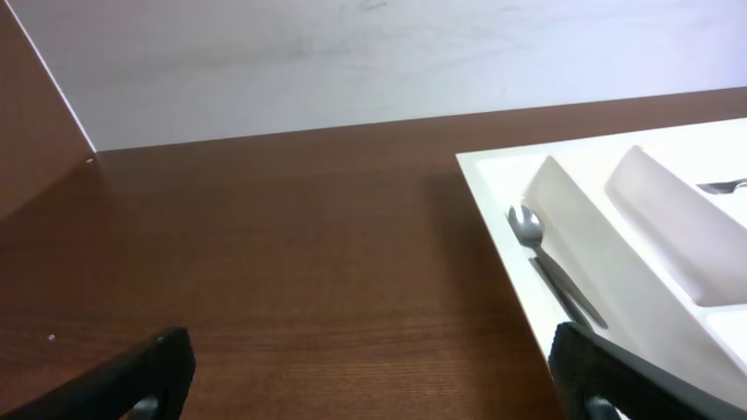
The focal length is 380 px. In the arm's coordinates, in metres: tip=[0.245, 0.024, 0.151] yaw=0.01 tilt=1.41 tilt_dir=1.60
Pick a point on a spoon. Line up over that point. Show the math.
Spoon: pixel (525, 222)
Spot straight below the gripper: below the image
Error right in the image ≈ 0.121 m
Error up in the image ≈ 0.219 m
Image right, in the arm's axes = (cos(yaw), sin(yaw)) = (cos(0.01), sin(0.01)) = (1.000, 0.010)
Image up, in the arm's axes = (-sin(yaw), cos(yaw)) = (-0.010, 1.000)
Move = error right × image right + error up × image up = 0.121 × (1.000, 0.010) + 0.219 × (-0.010, 1.000) = (0.119, 0.220) m
New position = tip + move = (0.245, 0.024) + (0.119, 0.220) = (0.364, 0.244) m
Distance to move = √(0.119² + 0.220²) = 0.250 m
Already lined up (within 0.02 m)? 0.250 ≥ 0.02, so no
